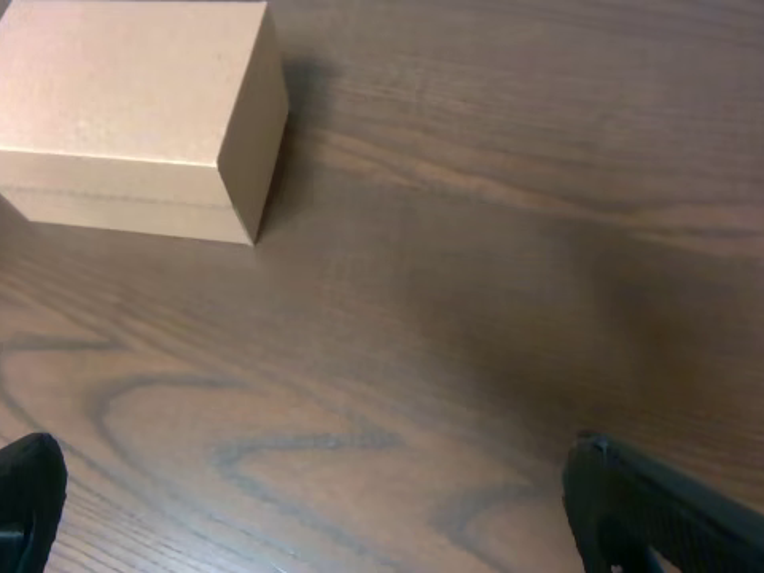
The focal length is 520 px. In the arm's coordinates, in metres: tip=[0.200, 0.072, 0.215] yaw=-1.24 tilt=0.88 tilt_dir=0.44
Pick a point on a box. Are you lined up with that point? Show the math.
Box: pixel (113, 120)
Going straight down, the gripper lands at: (361, 513)
Offset right in the picture: about -0.135 m
Offset up in the picture: about 0.211 m
Picture right, in the arm's axes = (cos(yaw), sin(yaw)) = (cos(-1.24), sin(-1.24)) = (0.325, -0.946)
Picture up, in the arm's axes = (-sin(yaw), cos(yaw)) = (0.946, 0.325)
Move = offset right * picture right + offset up * picture up = -0.135 * (0.325, -0.946) + 0.211 * (0.946, 0.325) = (0.156, 0.196) m
Goal = tip + move = (0.200, 0.072) + (0.156, 0.196) = (0.356, 0.268) m
Length of the move = sqrt(0.156^2 + 0.196^2) = 0.251 m
Lined up (within 0.02 m)? 0.251 >= 0.02, so no
